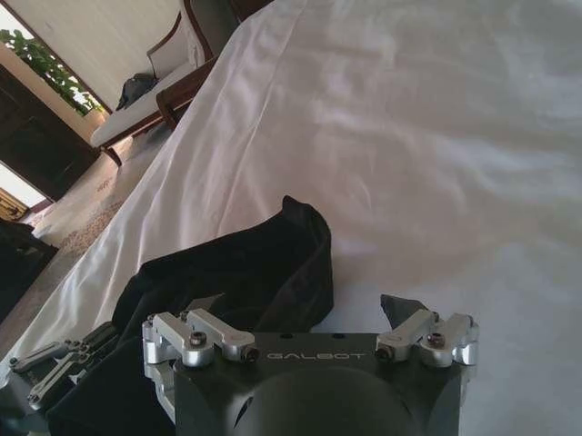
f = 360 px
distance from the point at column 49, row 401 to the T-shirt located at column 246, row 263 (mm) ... 194
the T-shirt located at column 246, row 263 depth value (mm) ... 310
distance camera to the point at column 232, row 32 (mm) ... 2929
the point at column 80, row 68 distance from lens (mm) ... 3754
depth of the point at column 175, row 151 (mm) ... 698
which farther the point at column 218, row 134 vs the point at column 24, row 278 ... point at column 24, row 278
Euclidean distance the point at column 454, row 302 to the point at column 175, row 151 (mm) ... 610
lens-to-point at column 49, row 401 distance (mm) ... 288
